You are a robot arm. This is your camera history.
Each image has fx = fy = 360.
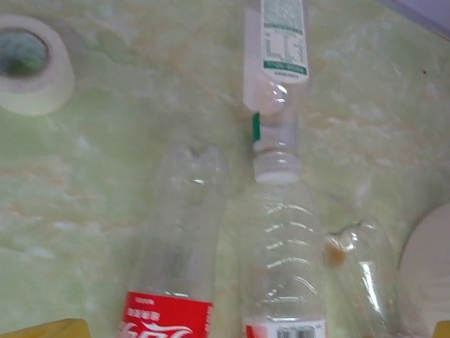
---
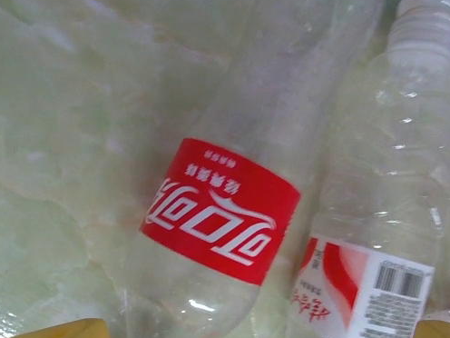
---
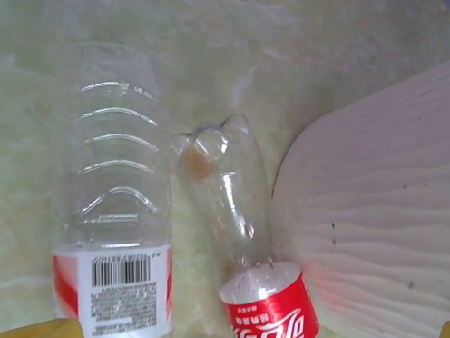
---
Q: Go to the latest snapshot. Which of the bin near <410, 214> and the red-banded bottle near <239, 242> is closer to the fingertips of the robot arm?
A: The closer one is the bin.
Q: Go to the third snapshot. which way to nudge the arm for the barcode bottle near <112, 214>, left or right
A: Should be left.
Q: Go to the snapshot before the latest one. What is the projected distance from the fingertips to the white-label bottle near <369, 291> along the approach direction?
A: Looks like 6.1cm.
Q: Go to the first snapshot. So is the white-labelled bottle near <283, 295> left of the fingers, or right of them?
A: That's right.
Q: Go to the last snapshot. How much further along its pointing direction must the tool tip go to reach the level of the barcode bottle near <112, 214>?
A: That'd be 8.3cm.
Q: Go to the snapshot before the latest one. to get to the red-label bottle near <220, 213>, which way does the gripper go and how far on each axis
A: Roughly 1.6cm to the left, 0.2cm up and 5.0cm forward.
